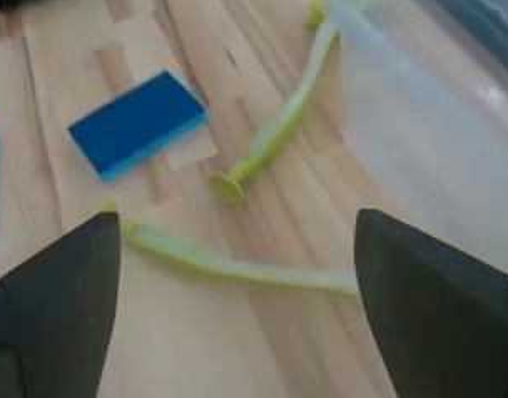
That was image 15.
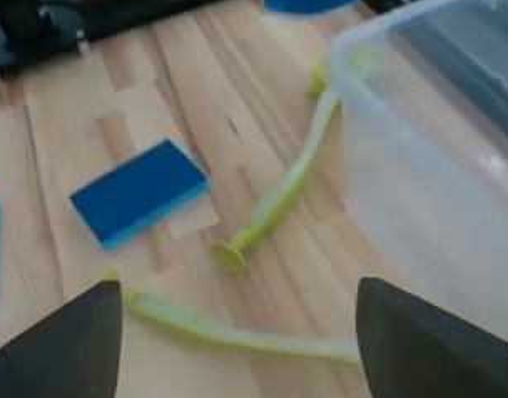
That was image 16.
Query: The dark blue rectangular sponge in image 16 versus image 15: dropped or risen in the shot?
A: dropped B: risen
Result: A
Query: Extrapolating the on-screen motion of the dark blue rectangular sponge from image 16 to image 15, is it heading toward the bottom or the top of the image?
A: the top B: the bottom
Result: A
